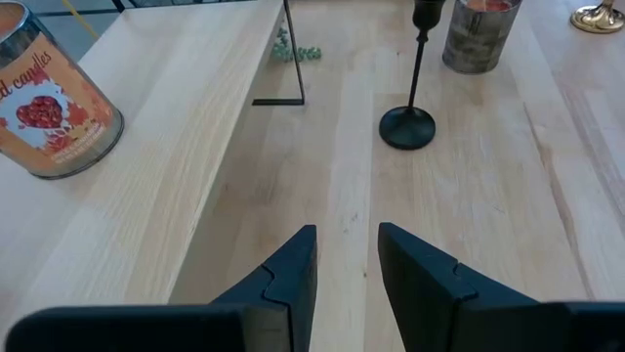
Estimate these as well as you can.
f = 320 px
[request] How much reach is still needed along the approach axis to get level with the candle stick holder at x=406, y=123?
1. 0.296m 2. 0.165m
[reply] 1
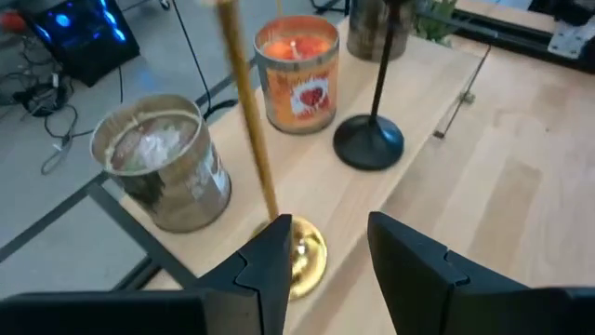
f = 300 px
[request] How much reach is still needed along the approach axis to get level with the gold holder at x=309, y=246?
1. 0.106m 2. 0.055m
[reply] 1
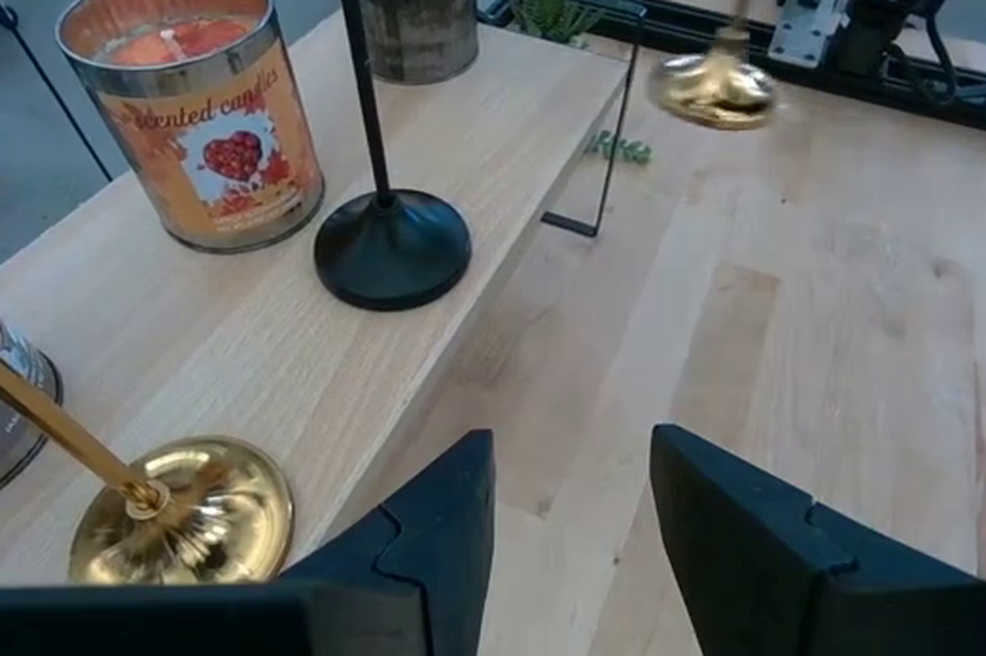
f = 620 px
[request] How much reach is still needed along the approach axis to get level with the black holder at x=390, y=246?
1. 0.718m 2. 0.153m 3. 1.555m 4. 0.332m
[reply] 2
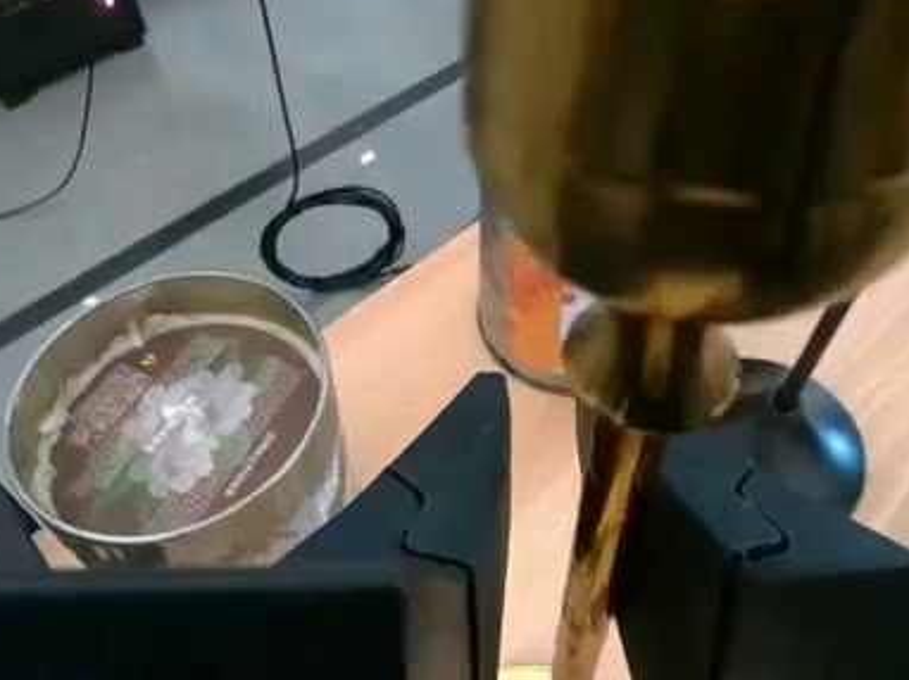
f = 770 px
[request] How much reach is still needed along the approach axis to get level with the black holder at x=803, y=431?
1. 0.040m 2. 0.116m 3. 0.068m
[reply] 2
